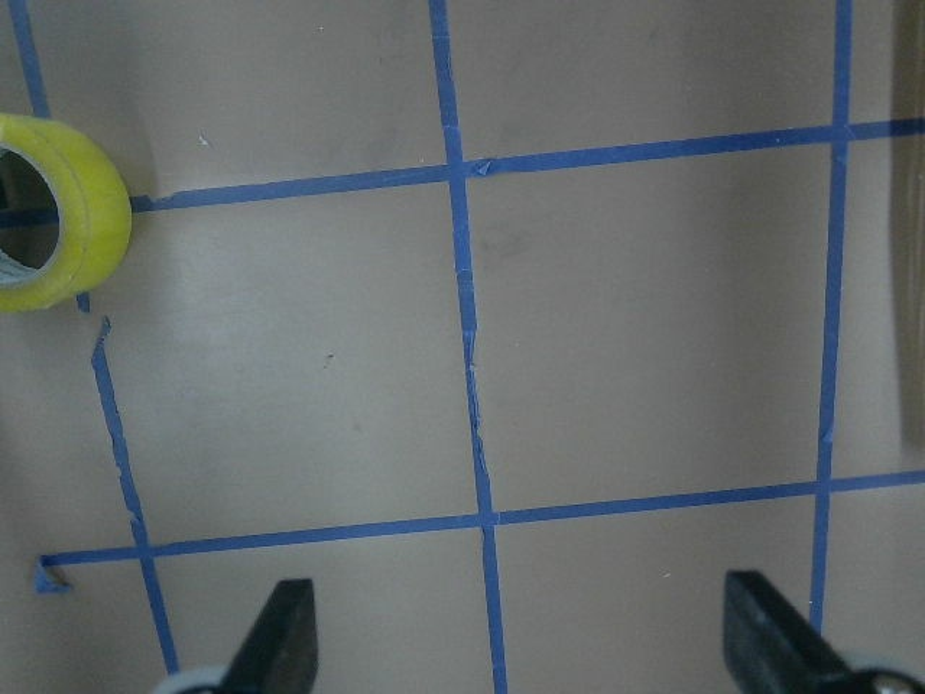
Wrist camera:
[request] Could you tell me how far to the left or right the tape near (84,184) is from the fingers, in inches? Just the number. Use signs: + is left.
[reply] 8.9
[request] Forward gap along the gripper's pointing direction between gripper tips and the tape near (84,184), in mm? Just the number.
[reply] 230
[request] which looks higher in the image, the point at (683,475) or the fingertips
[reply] the point at (683,475)
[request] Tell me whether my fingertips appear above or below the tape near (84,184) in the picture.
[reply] below
